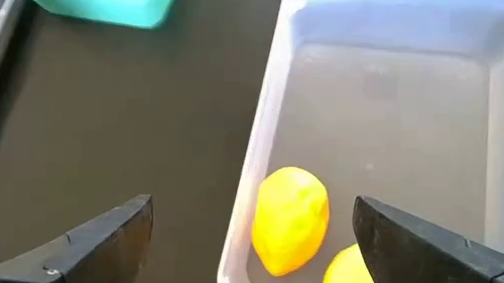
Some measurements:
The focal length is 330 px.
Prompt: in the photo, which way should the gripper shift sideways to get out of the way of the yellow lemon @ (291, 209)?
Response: left

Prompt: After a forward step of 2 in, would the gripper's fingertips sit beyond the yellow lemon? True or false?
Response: false

